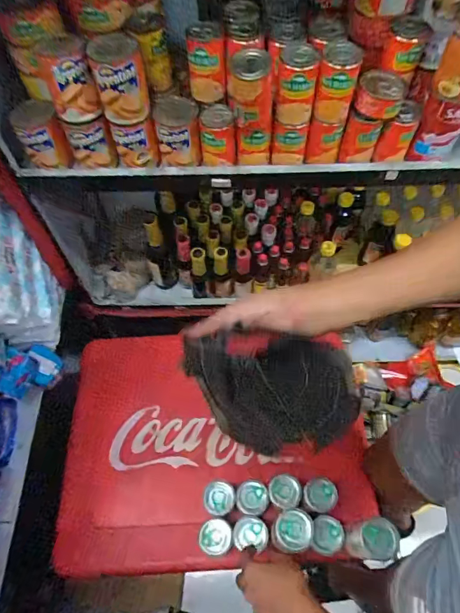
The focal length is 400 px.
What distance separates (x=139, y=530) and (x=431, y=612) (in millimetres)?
475

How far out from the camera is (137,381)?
2.773 ft

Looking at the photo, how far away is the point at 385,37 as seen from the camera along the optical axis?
528 millimetres

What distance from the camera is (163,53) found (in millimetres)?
571

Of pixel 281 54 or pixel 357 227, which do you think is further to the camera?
pixel 357 227

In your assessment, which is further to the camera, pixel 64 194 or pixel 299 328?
pixel 64 194

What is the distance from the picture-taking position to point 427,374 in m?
1.317

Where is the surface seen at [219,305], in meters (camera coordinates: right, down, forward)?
(-0.026, -0.002, 0.976)

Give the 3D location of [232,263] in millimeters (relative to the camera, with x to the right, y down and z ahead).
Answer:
(6, -94, 875)

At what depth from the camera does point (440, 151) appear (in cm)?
61.4

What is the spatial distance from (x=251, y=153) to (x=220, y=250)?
0.280 meters

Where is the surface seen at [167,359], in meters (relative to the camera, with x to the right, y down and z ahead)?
(-0.135, 0.115, 0.862)

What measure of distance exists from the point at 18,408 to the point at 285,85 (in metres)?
0.695

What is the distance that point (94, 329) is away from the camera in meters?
1.018

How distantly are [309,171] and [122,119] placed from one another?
29.3 cm

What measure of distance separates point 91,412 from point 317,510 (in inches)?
18.42

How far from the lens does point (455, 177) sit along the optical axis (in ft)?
2.091

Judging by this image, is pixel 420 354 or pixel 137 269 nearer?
pixel 137 269

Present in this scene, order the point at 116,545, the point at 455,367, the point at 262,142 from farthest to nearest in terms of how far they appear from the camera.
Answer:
the point at 455,367
the point at 116,545
the point at 262,142

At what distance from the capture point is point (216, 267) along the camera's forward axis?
2.915 feet

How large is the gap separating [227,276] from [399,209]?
0.416 meters

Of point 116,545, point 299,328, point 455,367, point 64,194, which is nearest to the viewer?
point 299,328

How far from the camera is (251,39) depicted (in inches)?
20.59
